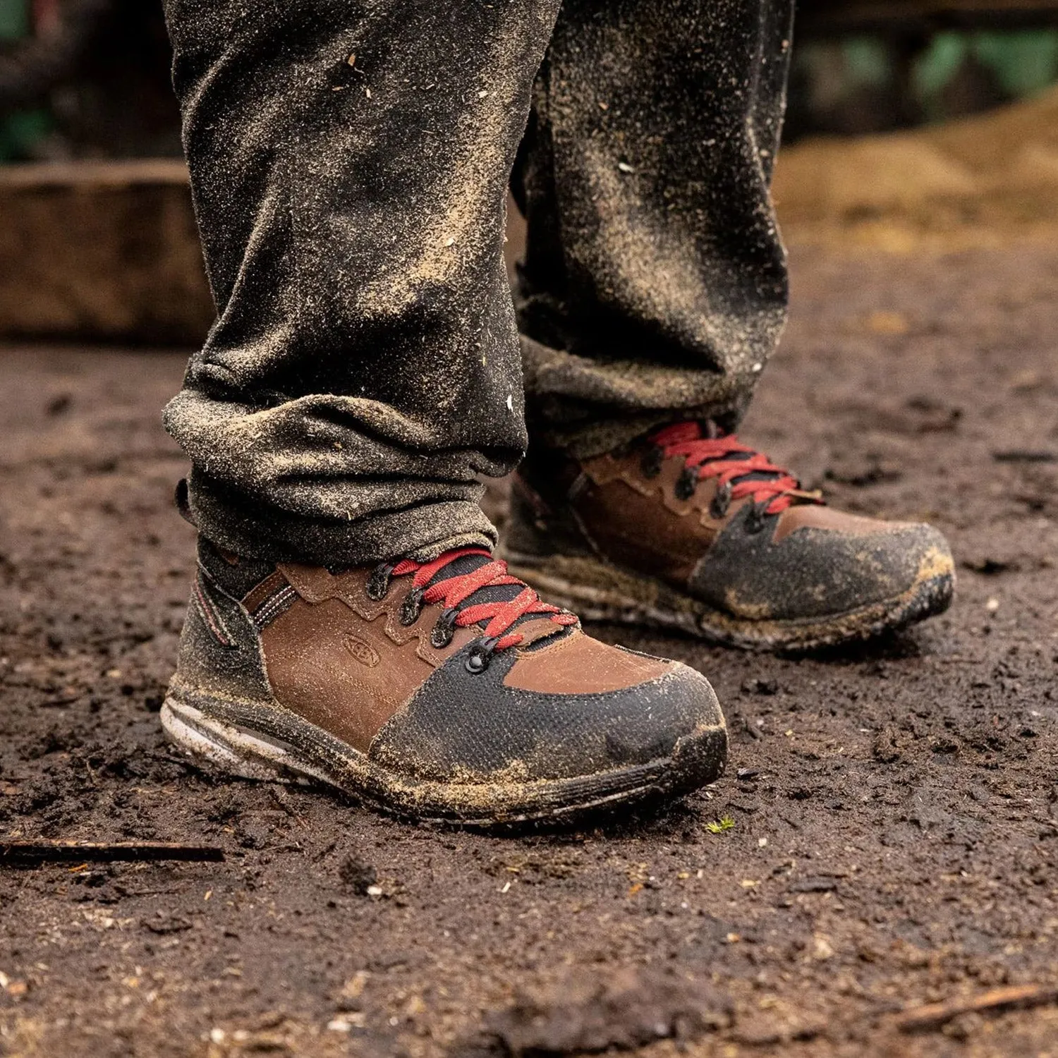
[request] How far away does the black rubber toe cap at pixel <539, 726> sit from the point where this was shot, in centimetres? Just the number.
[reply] 104.2
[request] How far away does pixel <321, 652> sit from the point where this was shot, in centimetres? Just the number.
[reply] 109.2
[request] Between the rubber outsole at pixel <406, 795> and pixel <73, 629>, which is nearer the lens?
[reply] rubber outsole at pixel <406, 795>
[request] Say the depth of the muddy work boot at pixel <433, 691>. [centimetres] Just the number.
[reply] 106.5
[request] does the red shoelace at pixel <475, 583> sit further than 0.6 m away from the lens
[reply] yep
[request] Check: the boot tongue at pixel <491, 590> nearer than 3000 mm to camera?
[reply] yep
